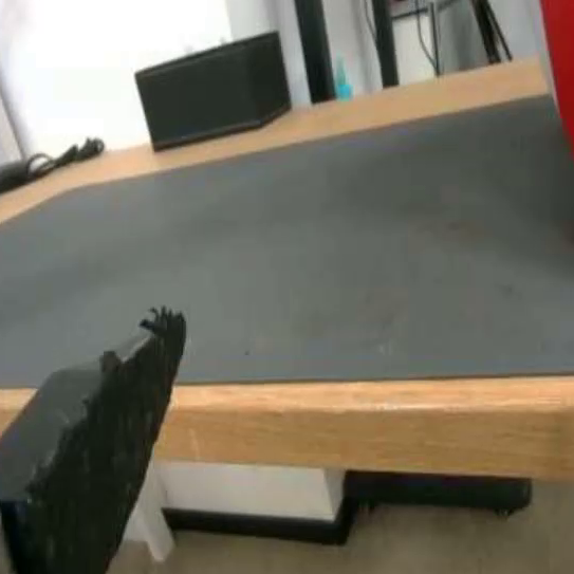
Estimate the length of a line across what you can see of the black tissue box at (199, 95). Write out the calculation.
Actual span ≈ 22.8 cm
Opposite edges: (144, 110), (285, 74)
Span in the image = √((285 - 144)² + (110 - 74)²) = 146 px
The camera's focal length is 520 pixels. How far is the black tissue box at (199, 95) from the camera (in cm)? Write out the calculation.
Distance = focal length × actual span / span in the image = 520 × 22.8 / 146 = 81.2 cm
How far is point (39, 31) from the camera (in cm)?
97.6
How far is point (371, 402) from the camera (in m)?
0.215
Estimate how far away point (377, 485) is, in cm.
126.9
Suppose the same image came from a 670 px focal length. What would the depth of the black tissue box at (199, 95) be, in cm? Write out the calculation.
Distance = focal length × actual span / span in the image = 670 × 22.8 / 146 = 104.6 cm
